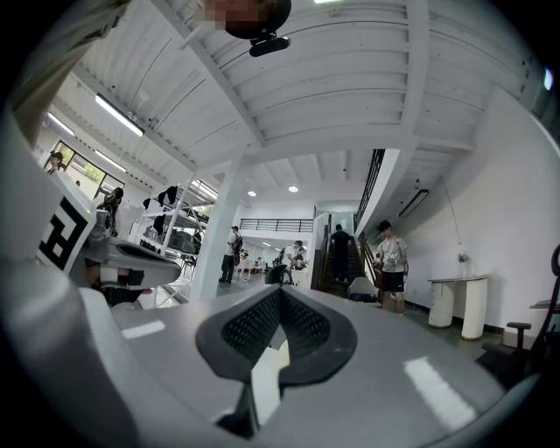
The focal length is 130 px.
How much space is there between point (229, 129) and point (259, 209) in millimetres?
3666

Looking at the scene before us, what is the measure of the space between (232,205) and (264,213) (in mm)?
3356

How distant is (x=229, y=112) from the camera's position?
141.9cm

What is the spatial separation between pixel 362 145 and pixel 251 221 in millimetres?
4481

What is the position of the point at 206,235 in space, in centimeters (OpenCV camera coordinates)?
(-97.6, 17.6, 152.0)

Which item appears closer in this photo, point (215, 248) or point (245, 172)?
point (215, 248)

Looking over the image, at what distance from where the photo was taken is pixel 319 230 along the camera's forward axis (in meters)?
3.232

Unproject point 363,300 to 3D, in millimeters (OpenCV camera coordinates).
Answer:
(1129, 1105, 1512)

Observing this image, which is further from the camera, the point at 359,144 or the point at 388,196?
the point at 388,196

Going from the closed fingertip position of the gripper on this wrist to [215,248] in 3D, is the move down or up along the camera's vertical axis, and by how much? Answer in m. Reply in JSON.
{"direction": "down", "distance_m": 0.278}

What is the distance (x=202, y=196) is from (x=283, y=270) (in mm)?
1582

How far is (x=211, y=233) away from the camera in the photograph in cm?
150.1

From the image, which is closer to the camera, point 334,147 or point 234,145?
point 334,147

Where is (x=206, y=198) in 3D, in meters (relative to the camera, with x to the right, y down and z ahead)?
(-1.128, -0.349, 1.746)

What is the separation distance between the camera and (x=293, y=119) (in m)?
1.465

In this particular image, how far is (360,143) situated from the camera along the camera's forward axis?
134.6 centimetres

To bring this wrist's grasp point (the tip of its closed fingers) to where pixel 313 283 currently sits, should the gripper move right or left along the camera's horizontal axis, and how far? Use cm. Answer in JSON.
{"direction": "right", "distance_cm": 66.1}

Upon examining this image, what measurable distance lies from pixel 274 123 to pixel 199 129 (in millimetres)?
1268

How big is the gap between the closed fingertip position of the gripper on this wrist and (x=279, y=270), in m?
0.797

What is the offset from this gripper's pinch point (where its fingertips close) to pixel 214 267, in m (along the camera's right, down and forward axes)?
(-0.833, 0.505, 1.355)

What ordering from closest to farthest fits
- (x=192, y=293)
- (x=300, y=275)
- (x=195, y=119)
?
(x=192, y=293) < (x=195, y=119) < (x=300, y=275)

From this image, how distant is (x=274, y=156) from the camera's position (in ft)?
6.029

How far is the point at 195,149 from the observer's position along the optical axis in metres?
2.129

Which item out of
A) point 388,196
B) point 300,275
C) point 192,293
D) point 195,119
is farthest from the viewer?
point 300,275

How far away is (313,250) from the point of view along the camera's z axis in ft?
9.077

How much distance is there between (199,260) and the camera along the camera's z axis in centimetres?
141.7

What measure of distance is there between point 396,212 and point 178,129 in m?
5.242
